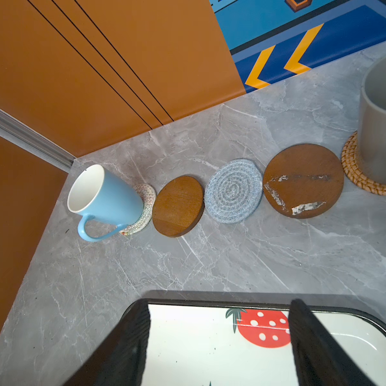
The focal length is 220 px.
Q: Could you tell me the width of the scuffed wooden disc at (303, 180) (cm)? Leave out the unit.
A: 10.9
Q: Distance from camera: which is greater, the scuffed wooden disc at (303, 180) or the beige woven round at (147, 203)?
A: beige woven round
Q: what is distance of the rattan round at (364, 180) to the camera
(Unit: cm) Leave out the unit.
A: 27.4
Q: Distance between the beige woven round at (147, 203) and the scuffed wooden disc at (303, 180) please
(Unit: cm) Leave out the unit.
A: 29.4
